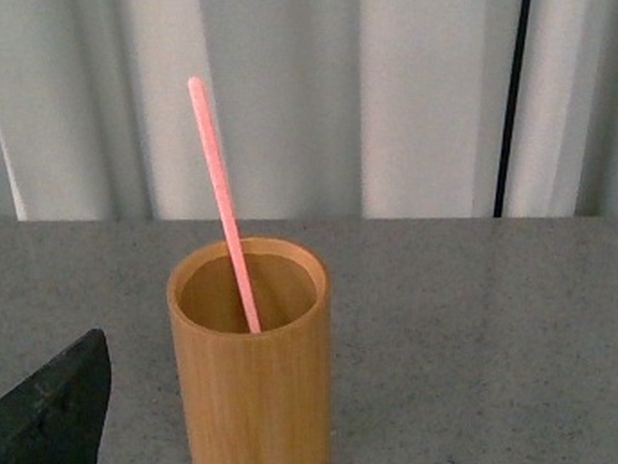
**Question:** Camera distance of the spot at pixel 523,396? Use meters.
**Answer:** 0.46 m or so.

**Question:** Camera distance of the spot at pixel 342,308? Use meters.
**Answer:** 0.54 m or so.

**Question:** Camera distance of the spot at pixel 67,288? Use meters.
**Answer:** 0.57 m or so.

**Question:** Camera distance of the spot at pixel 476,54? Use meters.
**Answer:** 0.55 m or so.

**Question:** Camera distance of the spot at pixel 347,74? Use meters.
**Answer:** 0.60 m or so.

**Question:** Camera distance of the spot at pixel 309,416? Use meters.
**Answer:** 0.37 m or so.

